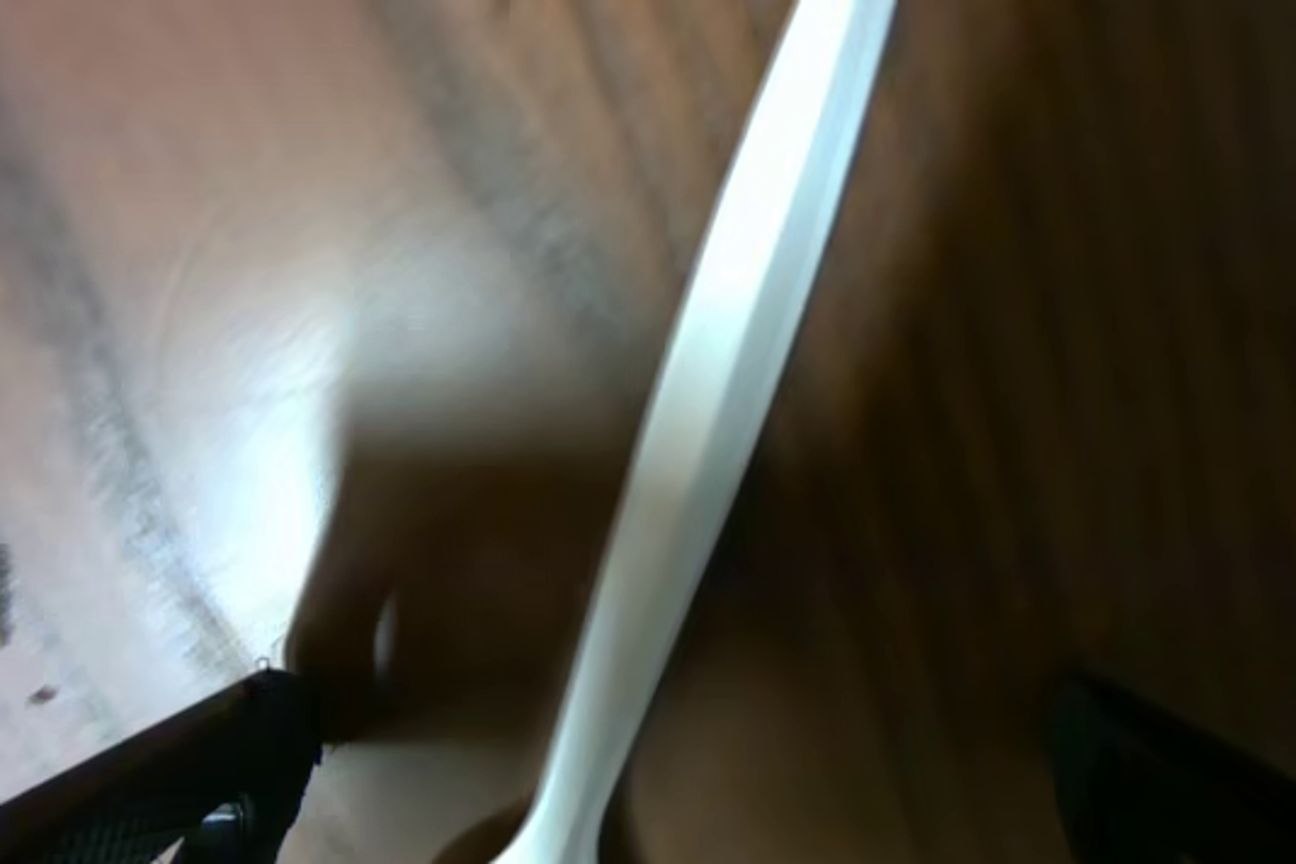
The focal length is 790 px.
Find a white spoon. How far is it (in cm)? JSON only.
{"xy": [748, 290], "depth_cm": 8.1}
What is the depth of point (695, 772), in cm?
10.0
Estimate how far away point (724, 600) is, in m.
0.092
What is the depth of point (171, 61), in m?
0.076
